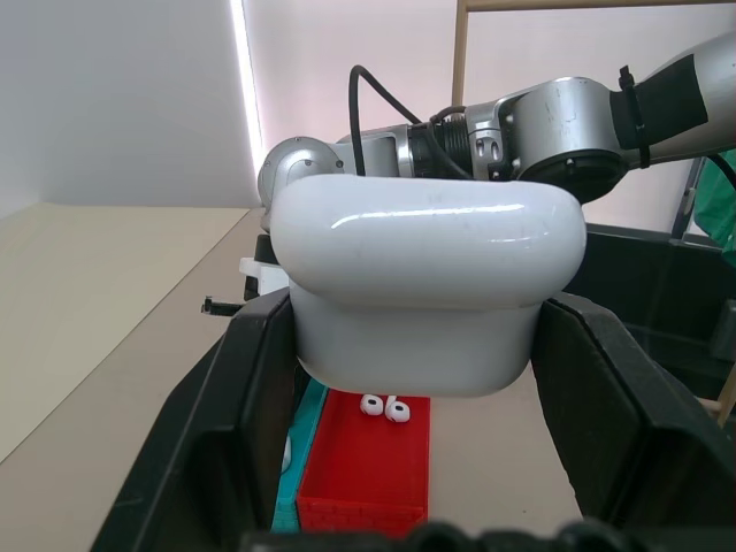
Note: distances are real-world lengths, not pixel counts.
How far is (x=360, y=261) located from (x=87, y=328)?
0.47 meters

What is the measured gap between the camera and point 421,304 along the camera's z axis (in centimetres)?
8.0

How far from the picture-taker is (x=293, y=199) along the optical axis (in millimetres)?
79

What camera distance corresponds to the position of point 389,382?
95mm

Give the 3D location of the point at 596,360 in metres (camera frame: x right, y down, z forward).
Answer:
(0.035, 0.012, 0.069)

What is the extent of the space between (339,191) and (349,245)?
0.01 meters

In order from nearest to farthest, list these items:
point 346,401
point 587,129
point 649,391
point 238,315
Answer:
point 649,391 → point 238,315 → point 587,129 → point 346,401

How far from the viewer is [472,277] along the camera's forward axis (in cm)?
7.5

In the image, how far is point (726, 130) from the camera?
0.26 meters

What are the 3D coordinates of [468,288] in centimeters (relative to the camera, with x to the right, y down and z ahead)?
(1.7, 0.1, 7.6)

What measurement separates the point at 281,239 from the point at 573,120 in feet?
0.82

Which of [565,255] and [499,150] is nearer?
[565,255]

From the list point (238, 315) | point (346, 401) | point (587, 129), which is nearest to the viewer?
point (238, 315)

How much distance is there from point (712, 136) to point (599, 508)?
283mm

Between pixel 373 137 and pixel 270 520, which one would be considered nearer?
pixel 270 520

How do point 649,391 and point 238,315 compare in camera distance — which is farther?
point 238,315

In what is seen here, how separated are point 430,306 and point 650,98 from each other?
27.3 centimetres

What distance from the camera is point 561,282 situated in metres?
0.08

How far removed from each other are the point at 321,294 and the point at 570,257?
4.3 centimetres

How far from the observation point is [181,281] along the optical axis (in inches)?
21.07

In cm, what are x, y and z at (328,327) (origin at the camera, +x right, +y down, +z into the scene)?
(-0.8, 0.9, 9.0)

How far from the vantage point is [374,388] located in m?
0.10

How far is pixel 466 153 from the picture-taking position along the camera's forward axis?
0.973ft
